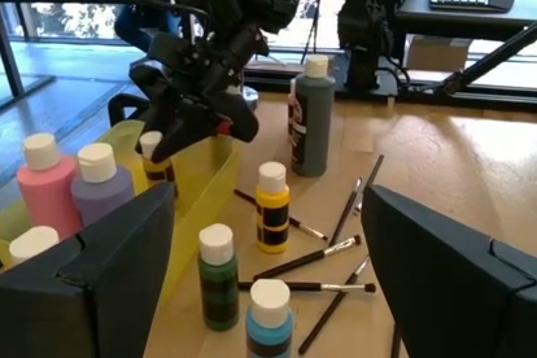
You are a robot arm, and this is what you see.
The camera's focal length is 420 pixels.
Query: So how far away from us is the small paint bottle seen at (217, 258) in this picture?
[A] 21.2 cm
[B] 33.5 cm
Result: B
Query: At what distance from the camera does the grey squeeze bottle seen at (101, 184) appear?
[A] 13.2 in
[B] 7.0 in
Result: A
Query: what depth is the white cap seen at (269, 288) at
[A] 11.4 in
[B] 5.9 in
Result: A
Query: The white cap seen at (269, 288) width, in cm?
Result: 2.4 cm
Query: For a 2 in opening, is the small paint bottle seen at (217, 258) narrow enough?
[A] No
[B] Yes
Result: B
